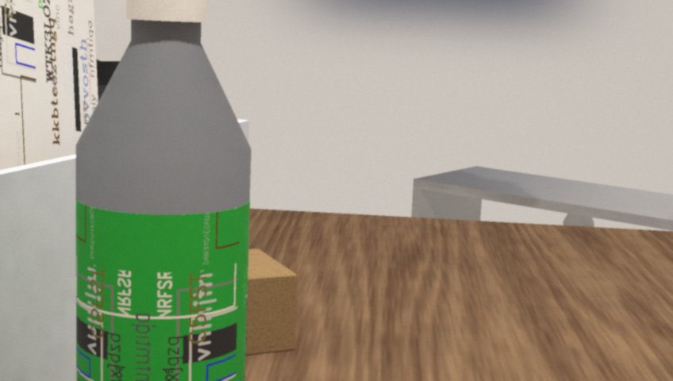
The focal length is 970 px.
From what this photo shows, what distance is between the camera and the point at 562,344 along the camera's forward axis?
0.59 meters

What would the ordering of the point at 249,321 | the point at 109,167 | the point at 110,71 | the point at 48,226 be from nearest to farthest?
the point at 109,167
the point at 48,226
the point at 249,321
the point at 110,71

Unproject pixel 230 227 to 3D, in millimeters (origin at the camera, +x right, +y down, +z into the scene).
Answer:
(-39, 14, 361)

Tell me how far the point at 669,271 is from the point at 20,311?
54.3 centimetres

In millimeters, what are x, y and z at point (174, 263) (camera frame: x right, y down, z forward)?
(-58, 26, 349)

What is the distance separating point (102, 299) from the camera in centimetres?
35.5

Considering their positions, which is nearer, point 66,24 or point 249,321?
point 249,321

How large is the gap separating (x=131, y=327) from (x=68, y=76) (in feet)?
0.94

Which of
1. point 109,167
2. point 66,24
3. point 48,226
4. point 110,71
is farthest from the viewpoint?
point 110,71

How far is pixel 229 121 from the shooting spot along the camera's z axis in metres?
0.36

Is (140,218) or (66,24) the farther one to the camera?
(66,24)

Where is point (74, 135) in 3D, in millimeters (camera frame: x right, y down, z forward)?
(-162, -34, 601)

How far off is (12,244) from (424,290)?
1.154 ft

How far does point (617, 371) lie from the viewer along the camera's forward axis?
1.802ft

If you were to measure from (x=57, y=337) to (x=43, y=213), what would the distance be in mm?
62

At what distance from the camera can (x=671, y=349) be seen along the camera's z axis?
0.59 m

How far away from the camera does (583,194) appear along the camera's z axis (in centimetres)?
156.4

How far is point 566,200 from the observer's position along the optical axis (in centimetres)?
150.1

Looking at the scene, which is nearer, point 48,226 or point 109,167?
point 109,167

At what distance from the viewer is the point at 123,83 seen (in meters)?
0.35

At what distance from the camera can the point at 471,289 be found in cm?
70.4

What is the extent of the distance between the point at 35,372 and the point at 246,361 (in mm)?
134

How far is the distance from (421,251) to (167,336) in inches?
18.81
